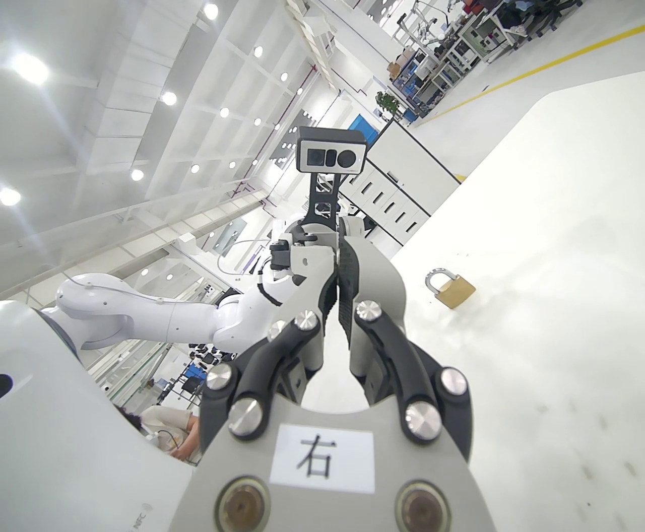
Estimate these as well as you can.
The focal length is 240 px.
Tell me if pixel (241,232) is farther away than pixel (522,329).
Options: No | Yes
Yes
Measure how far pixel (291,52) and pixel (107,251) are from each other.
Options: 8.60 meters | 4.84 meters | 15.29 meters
4.84 meters
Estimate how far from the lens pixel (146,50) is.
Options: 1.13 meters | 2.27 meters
2.27 meters
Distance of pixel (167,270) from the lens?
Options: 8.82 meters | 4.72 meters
4.72 meters
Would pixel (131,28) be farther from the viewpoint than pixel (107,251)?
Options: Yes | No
No
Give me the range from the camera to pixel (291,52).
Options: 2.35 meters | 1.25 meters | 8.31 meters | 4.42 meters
4.42 meters
